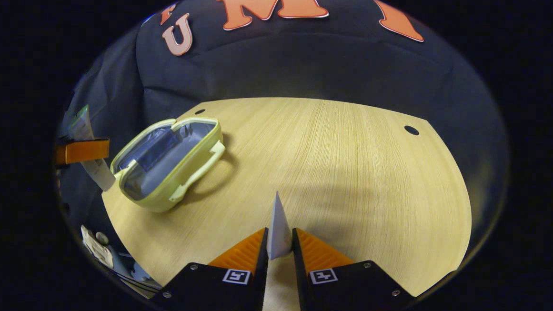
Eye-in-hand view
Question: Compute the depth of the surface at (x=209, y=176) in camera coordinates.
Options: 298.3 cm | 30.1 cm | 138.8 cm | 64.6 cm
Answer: 30.1 cm

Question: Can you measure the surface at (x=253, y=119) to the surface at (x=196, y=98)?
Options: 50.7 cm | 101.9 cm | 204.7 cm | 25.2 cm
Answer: 50.7 cm

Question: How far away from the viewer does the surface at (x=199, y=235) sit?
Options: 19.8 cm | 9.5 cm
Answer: 19.8 cm

